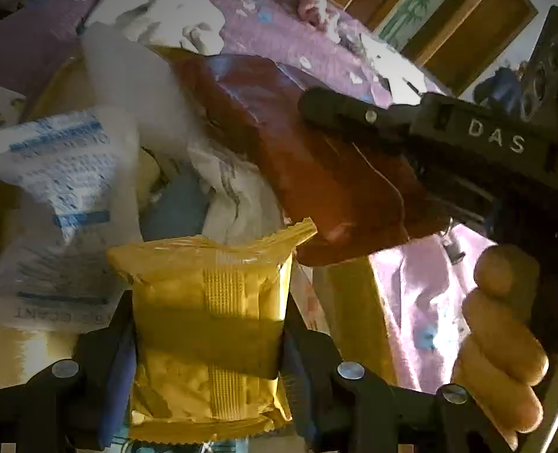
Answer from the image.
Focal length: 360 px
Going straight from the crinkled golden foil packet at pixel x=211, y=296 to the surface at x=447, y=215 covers 11.6 centimetres.
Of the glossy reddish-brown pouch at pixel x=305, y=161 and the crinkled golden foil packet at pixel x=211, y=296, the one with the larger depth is the glossy reddish-brown pouch.
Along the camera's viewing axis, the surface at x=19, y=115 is 15.2 centimetres out.
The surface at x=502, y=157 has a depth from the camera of 10.0 centimetres.
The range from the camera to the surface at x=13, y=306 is 9.4 centimetres.
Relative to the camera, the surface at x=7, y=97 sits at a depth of 14.8 centimetres.
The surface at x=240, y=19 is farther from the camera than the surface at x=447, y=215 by 24.2 centimetres.
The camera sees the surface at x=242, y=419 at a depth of 10.1 centimetres.
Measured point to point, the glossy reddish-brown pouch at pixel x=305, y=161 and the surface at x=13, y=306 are 12.6 centimetres apart.
